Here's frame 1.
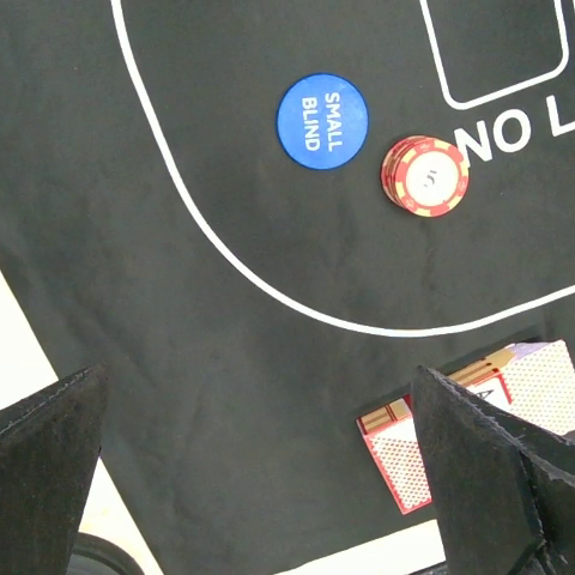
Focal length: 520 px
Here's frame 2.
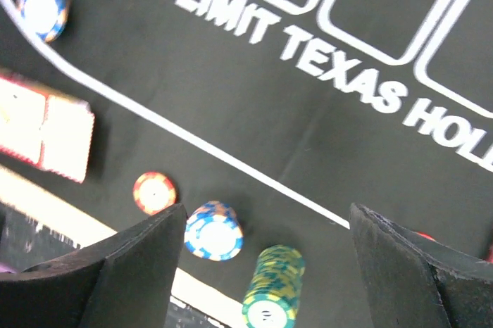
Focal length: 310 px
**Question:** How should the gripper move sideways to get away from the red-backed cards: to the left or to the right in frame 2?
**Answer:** Right

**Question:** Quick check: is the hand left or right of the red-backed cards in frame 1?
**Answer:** Left

